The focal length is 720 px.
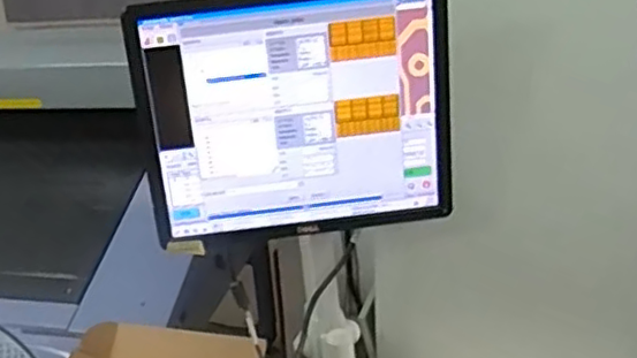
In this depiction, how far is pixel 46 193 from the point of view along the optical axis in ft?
5.969

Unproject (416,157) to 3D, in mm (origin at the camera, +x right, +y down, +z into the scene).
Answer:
(119, -27, 886)

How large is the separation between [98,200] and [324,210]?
1.060 m

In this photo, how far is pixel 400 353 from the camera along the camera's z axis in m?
1.056

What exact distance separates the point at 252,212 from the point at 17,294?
0.939m

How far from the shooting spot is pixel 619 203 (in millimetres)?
947

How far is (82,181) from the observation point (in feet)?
5.977

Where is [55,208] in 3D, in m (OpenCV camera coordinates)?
(-0.672, 0.077, 1.800)

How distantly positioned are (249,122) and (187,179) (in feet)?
0.335

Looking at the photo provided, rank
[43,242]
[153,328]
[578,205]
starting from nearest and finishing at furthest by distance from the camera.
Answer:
[578,205], [153,328], [43,242]

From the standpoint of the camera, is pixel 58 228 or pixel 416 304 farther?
pixel 58 228

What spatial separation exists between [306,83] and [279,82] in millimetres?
33

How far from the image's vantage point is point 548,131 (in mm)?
967

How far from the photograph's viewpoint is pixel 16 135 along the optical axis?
191.4 cm

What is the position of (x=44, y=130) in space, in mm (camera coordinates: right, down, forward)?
(-749, -132, 1918)

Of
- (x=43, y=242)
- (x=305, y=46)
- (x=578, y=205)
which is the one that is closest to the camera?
(x=305, y=46)

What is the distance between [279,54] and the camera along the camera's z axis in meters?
0.824

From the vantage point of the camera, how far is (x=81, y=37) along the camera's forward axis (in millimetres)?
1942

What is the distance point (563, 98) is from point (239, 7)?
1.455 ft

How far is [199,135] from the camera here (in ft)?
2.764

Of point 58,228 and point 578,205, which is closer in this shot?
point 578,205

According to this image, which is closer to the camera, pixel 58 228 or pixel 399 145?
pixel 399 145

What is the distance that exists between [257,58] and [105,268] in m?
0.911
